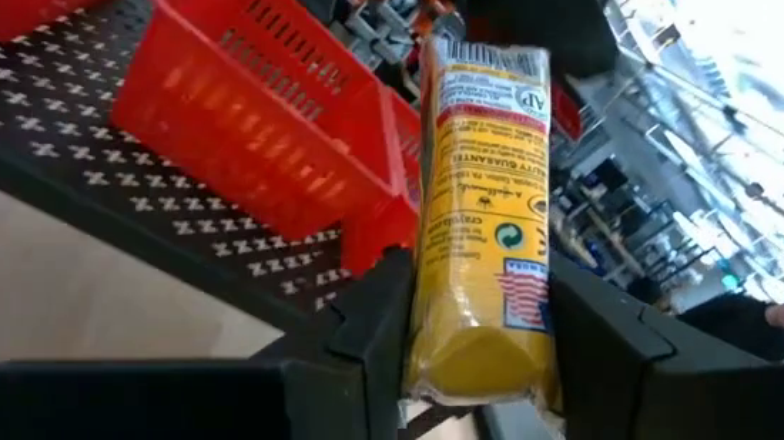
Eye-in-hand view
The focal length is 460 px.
How wide is the yellow crayon pack at (482, 348), for grasping purposes (centimeters)? Round it.

3 cm

Compute the real length of the yellow crayon pack at (482, 348).
A: 17 cm
B: 8 cm

B

Give me the range from the camera to the yellow crayon pack at (482, 348).
A: 2 cm
B: 5 cm
C: 1 cm
D: 8 cm

D

